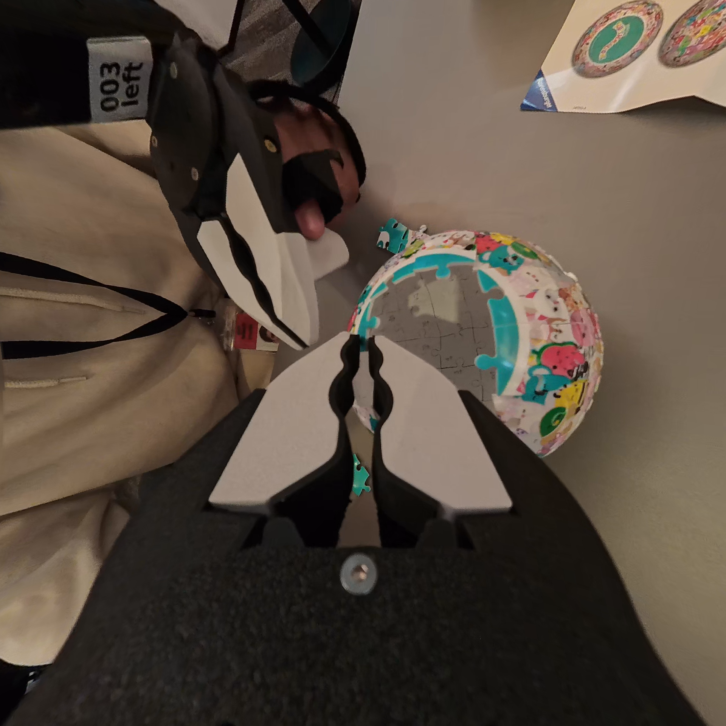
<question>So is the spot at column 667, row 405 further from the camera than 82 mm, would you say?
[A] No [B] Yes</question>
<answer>[B]</answer>
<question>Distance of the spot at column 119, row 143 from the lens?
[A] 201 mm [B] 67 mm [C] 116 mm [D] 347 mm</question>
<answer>[D]</answer>
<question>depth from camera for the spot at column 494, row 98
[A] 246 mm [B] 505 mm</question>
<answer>[A]</answer>
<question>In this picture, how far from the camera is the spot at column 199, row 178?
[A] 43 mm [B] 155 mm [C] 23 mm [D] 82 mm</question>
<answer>[B]</answer>
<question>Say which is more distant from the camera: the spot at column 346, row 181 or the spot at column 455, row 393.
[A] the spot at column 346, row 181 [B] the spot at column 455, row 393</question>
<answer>[A]</answer>
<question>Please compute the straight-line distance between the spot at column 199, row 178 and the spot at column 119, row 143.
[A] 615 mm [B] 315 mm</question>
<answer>[B]</answer>
